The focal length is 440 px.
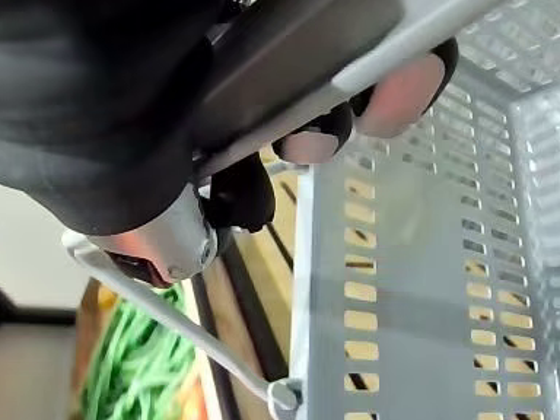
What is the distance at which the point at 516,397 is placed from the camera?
294 millimetres

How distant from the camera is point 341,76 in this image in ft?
0.253

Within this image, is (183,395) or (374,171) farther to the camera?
(183,395)

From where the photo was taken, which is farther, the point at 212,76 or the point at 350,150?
the point at 350,150

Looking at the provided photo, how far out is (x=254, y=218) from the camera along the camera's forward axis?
12.4cm

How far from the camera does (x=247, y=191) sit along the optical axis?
0.394ft

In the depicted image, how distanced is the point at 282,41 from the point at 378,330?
0.199m

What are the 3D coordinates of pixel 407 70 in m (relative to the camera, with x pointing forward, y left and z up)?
(0.096, -0.027, 0.030)

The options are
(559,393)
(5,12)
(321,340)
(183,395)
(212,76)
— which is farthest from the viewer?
(183,395)

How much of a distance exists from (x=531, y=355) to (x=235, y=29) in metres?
0.312

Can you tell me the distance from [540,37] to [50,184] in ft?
1.052

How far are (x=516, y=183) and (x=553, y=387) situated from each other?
13.5cm

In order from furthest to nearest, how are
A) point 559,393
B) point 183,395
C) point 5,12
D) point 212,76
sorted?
point 183,395, point 559,393, point 212,76, point 5,12

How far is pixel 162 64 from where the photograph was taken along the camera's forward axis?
5.9 cm

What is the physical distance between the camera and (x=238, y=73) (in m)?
0.080

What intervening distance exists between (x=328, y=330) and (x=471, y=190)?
16.0 centimetres

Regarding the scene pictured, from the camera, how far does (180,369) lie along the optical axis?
1.750 feet

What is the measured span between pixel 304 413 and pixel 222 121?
15.6 cm

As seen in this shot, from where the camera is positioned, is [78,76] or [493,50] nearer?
[78,76]

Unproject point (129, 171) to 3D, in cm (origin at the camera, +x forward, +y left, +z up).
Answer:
(7.0, 2.5, 0.6)

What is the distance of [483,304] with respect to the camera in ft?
0.997

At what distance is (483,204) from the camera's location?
31.9 cm

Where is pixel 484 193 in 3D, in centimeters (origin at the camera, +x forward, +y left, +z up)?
(32.1, -13.9, 1.2)
